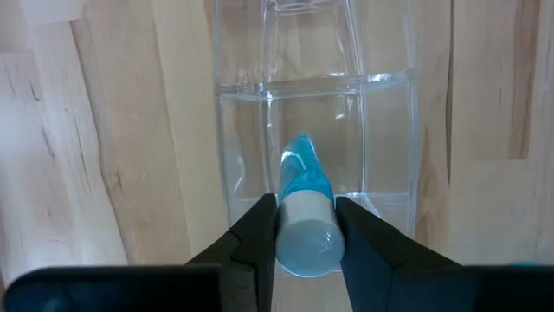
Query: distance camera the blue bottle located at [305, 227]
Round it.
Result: around 3 in
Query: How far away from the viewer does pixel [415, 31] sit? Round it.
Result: around 6 in
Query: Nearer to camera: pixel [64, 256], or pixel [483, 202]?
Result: pixel [483, 202]
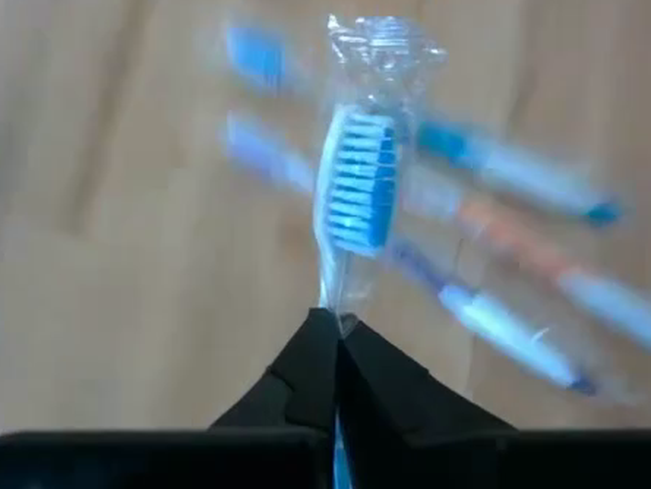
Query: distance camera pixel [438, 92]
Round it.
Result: around 11 in
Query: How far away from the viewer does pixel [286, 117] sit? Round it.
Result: around 11 in
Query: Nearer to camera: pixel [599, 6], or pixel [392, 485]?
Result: pixel [392, 485]
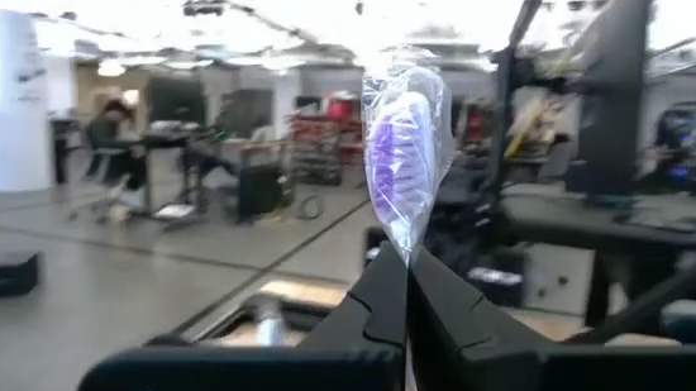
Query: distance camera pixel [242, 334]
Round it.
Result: around 28 in
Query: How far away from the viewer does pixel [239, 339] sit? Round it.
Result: around 27 in
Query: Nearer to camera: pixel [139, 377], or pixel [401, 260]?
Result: pixel [139, 377]
